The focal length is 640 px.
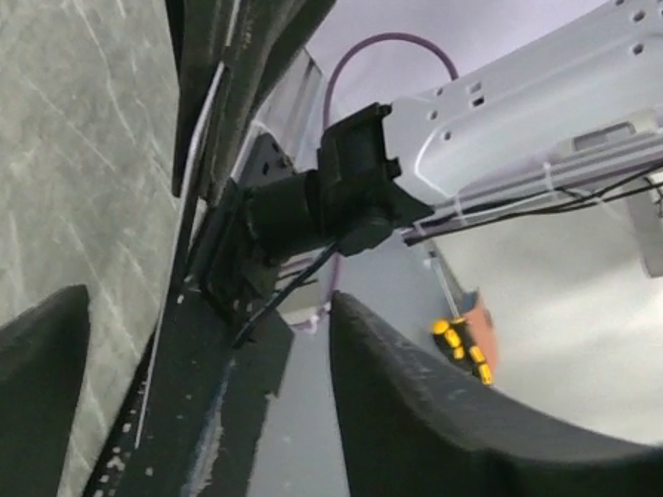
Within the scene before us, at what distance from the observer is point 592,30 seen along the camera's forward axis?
1.217ft

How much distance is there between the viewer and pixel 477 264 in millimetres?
1125

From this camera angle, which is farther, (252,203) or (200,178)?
(252,203)

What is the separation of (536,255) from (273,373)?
71.8 cm

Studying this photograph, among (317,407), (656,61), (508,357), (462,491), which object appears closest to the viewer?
(462,491)

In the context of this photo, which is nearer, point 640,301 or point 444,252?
point 444,252

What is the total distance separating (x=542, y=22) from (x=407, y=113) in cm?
31.2

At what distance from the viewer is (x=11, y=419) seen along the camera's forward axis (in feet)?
0.294

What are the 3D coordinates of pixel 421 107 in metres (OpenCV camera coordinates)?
(0.058, -0.094, 0.436)

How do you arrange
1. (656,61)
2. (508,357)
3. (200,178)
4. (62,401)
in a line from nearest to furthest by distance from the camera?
1. (62,401)
2. (200,178)
3. (656,61)
4. (508,357)

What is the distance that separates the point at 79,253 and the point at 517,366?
1.078m

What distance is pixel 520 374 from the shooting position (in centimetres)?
130.9

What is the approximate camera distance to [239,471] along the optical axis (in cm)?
43.2

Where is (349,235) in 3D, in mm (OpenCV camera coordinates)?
(11, -9, 462)

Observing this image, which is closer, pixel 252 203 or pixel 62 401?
pixel 62 401

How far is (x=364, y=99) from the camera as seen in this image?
770 millimetres

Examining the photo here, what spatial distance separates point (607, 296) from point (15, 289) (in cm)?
103.2

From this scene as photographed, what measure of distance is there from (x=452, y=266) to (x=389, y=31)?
17.85 inches

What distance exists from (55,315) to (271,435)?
38.6 centimetres

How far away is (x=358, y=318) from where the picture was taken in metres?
0.122

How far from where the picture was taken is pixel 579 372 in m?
1.274

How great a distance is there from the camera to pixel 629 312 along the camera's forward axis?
1154 millimetres

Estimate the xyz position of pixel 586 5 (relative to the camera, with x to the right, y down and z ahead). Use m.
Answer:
(0.245, -0.237, 0.654)
